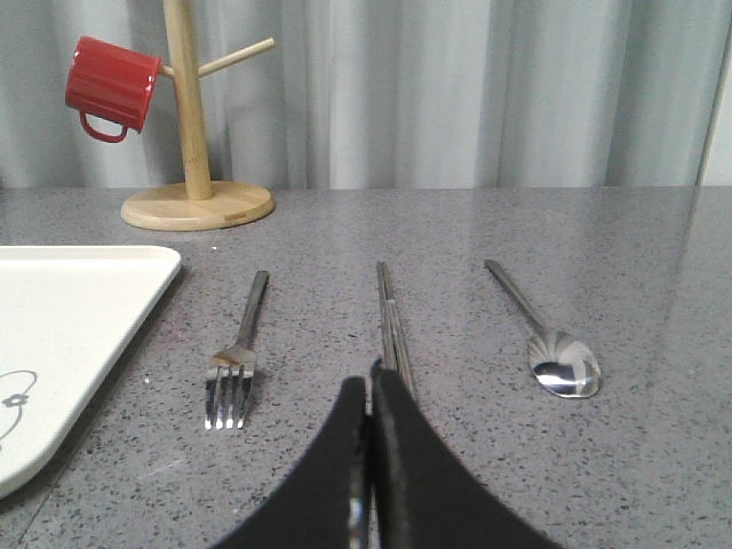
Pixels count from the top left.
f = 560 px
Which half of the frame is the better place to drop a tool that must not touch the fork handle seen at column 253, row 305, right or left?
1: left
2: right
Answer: 2: right
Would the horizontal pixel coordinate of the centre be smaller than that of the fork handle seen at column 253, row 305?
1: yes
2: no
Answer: 2: no
